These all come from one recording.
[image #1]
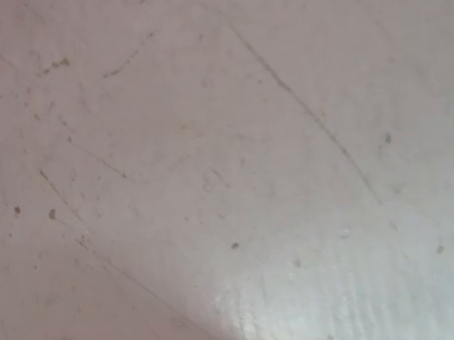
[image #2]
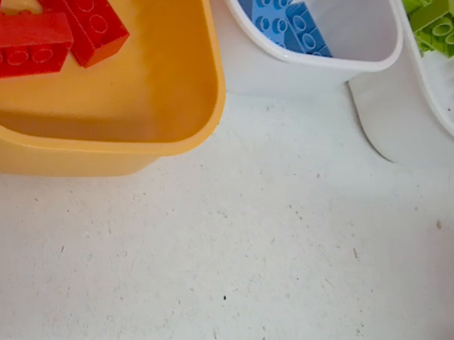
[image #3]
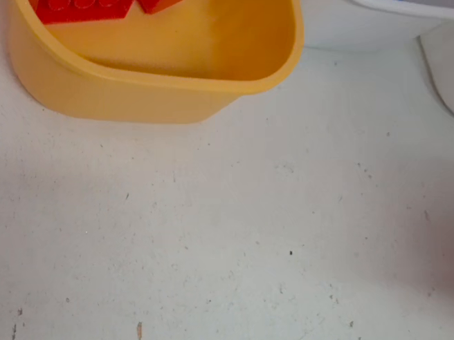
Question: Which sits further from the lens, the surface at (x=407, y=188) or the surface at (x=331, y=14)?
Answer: Of the pair the surface at (x=331, y=14) and the surface at (x=407, y=188), the one farther out is the surface at (x=407, y=188).

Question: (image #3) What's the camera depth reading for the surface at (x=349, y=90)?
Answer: The picture puts the surface at (x=349, y=90) at a depth of 40.6 cm.

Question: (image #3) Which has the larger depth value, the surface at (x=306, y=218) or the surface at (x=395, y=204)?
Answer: Comparing how far the surface at (x=306, y=218) and the surface at (x=395, y=204) are from the camera, the farther is the surface at (x=395, y=204).

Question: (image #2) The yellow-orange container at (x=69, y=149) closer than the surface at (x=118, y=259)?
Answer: Yes

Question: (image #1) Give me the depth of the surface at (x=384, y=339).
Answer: The surface at (x=384, y=339) sits 12.3 cm from the camera.

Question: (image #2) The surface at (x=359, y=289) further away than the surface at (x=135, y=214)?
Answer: Yes

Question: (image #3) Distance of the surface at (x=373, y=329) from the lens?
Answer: Seen from the camera, the surface at (x=373, y=329) lies at a depth of 34.0 cm.

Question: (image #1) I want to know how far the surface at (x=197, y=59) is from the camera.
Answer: The picture puts the surface at (x=197, y=59) at a depth of 10.6 cm.

